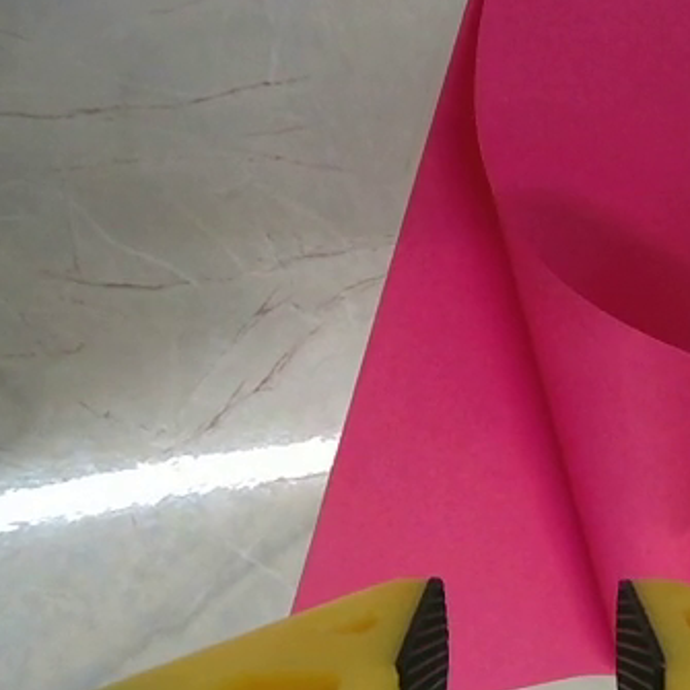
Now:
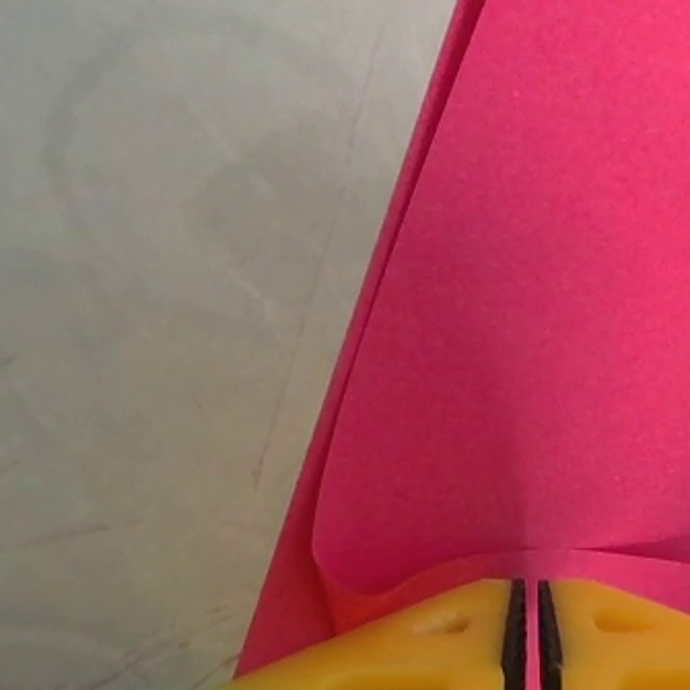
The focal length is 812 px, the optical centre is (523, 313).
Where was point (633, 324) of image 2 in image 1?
[633, 131]
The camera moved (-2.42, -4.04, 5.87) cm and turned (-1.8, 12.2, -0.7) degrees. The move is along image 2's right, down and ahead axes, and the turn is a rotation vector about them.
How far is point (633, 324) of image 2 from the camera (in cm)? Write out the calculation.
Same point in image 1: (633, 131)
Lens distortion: small
With the camera's turn undone = (633, 131) rotated by (1.8, -12.2, 0.7) degrees = (462, 105)
Disparity in y = 105 − 324 = -219 px
Pixels from centre = 105 − 313 = -208 px
Depth = (focal length × move down − pixels from centre × move ahead) / disparity = (812 × (-4.04) − (-208) × 5.87) / (-219) = (-3280.48 − (-1220.96)) / (-219) = -2059.52 / (-219) = 9.4 cm
